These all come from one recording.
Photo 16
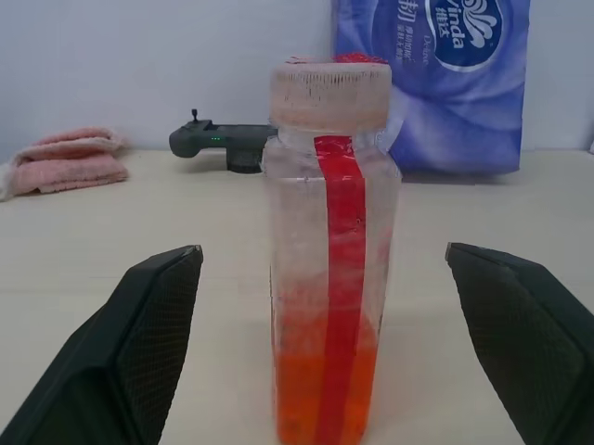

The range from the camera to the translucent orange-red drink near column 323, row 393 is 6 in.
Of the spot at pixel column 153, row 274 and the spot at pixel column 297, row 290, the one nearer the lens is the spot at pixel column 153, row 274.
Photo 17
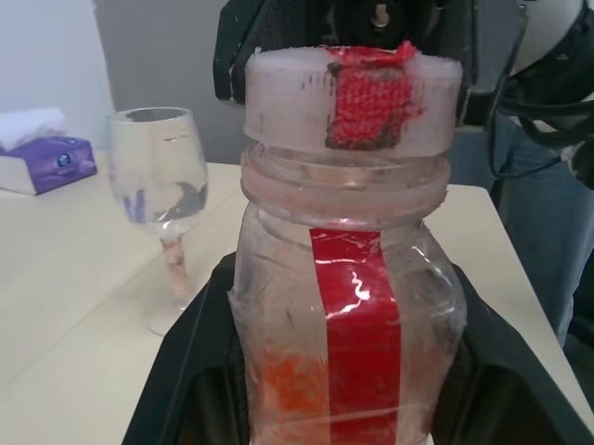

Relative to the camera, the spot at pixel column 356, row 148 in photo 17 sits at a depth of 2 in.
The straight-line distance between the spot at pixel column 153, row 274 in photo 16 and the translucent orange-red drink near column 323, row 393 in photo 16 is 4 in.
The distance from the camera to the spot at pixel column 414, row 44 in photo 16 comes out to 17 in.
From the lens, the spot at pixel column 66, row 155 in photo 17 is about 23 in away.
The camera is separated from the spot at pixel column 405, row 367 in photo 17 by 2 in.
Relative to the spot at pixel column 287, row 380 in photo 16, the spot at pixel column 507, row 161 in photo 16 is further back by 12 in.
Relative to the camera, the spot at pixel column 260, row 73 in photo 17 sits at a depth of 2 in.
